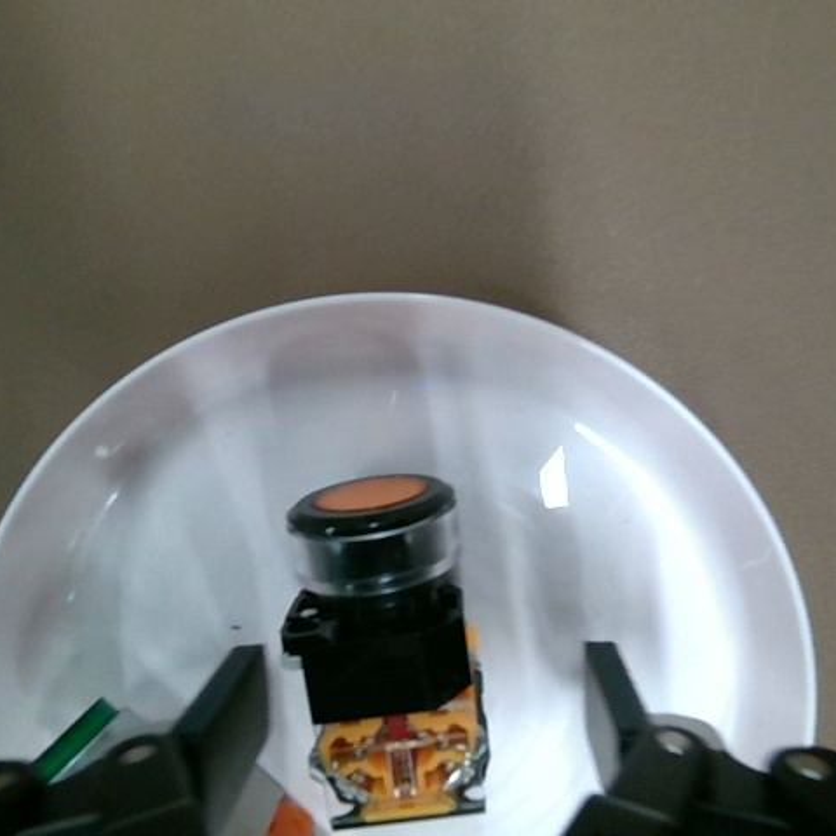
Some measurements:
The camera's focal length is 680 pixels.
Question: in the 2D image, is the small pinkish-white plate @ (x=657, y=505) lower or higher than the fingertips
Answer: The small pinkish-white plate @ (x=657, y=505) is higher in the 2D image.

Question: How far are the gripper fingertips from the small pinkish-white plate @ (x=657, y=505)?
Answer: The small pinkish-white plate @ (x=657, y=505) is 0.07 m away.

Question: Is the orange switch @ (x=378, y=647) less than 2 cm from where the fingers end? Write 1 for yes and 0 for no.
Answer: 0

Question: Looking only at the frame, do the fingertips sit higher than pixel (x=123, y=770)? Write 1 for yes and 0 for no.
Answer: 1.

